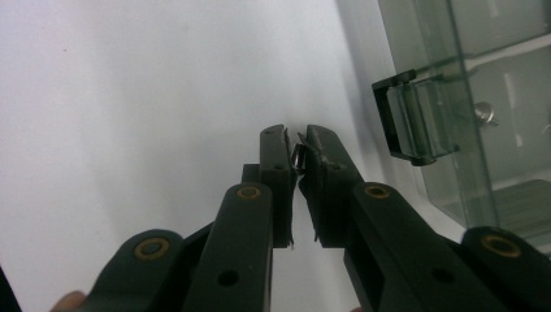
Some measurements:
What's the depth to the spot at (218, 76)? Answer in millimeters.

About 107 mm.

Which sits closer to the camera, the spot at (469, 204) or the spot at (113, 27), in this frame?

Going with the spot at (469, 204).

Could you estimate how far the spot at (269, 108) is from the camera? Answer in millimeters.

That's 108 mm.

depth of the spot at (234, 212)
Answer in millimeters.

It's roughly 65 mm from the lens.

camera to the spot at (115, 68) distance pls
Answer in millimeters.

It's 110 mm away.

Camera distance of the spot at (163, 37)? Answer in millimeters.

That's 106 mm.

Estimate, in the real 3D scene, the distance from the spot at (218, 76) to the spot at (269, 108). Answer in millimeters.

The distance is about 23 mm.

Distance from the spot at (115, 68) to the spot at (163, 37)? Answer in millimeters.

That's roughly 23 mm.

